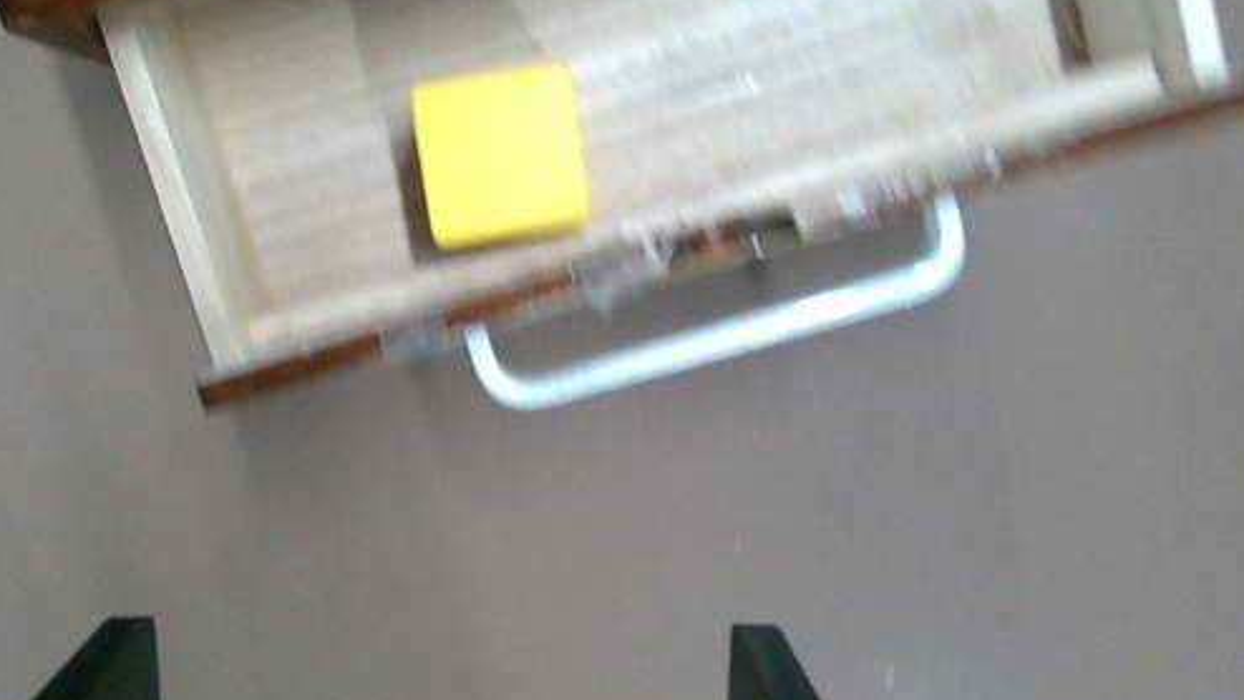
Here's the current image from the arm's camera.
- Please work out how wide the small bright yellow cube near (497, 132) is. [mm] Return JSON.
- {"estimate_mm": 49}
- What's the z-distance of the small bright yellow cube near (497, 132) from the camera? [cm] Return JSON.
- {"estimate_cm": 29}
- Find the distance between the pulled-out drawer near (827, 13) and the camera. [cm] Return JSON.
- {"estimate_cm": 34}
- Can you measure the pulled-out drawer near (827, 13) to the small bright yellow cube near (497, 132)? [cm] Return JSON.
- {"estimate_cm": 13}
